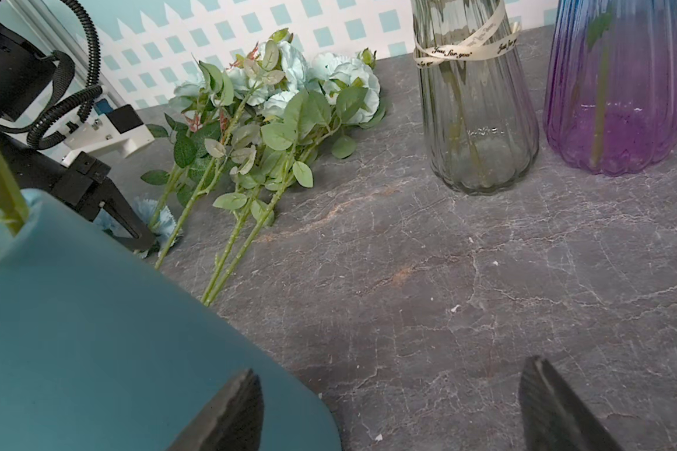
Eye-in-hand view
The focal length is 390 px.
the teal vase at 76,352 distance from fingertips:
10 centimeters
